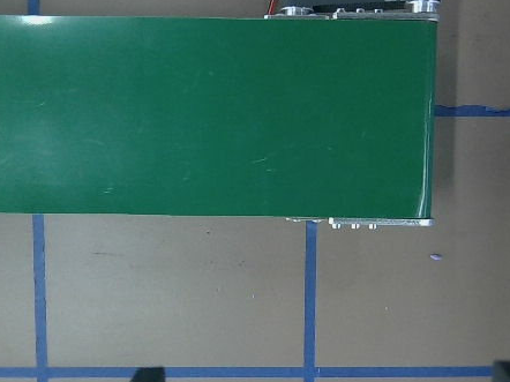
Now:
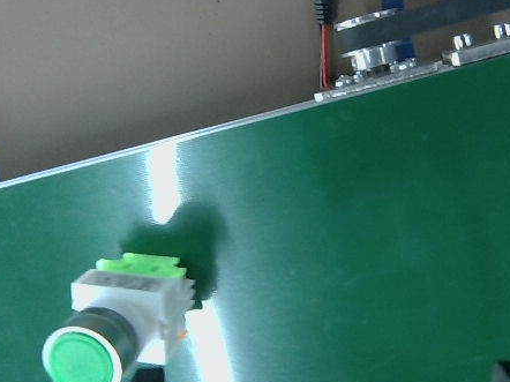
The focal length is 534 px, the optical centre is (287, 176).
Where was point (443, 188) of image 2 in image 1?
[316, 79]
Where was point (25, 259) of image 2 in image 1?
[70, 64]
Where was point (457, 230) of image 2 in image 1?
[318, 103]
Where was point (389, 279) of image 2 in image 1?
[278, 123]
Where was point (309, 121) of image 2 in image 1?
[258, 27]
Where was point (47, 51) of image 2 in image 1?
out of view
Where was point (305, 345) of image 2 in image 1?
[223, 151]
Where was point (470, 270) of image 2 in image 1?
[320, 126]
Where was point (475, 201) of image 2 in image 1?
[330, 90]
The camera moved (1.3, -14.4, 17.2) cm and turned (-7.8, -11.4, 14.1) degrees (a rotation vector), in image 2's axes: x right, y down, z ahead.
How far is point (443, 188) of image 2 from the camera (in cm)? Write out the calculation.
Same point in image 1: (316, 79)
Lens distortion: small
Without the rotation = (316, 79) rotated by (7.8, 11.4, -14.1) degrees = (391, -20)
Parallax in y = -20 - 188 = -208 px
Pixels from centre = -20 - 176 = -196 px
Depth = (focal length · move down - pixels from centre · move ahead) / parallax = (534 · (-14.4) - (-196) · 17.2) / (-208) = (-7689.6 - (-3371.2)) / (-208) = -4318.4 / (-208) = 20.8 cm
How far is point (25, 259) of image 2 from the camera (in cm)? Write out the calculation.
Same point in image 1: (70, 64)
Lens distortion: small
Without the rotation = (70, 64) rotated by (7.8, 11.4, -14.1) degrees = (152, 38)
Parallax in y = 38 - 259 = -221 px
Pixels from centre = 38 - 176 = -138 px
Depth = (focal length · move down - pixels from centre · move ahead) / parallax = (534 · (-14.4) - (-138) · 17.2) / (-221) = (-7689.6 - (-2373.6)) / (-221) = -5316 / (-221) = 24.1 cm
